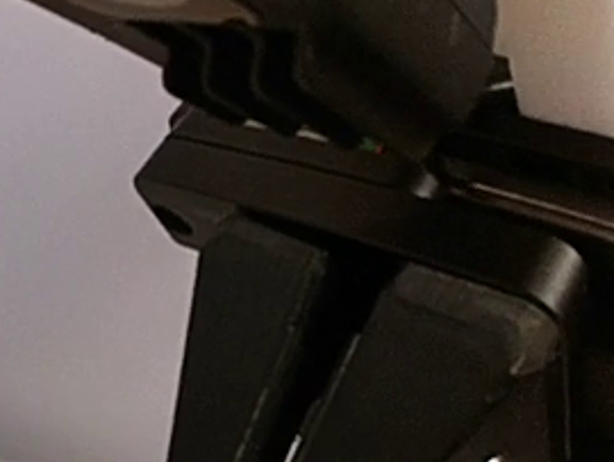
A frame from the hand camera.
1. Estimate depth: the spot at (201, 135). I need it in meters.
0.117
2. Which of the two, the spot at (35, 269) or the spot at (544, 285), is further from the camera?
spot at (35, 269)
3. Checking: how far is the spot at (5, 76) from my camera right now in meters?
0.519
4. How far is the spot at (324, 185) from where the picture was taken in meters?
0.103
5. What's the z-distance of the spot at (606, 324) from the camera in meters?
0.095
6. So how far is the spot at (292, 146) from the spot at (544, 285) in meters?
0.042
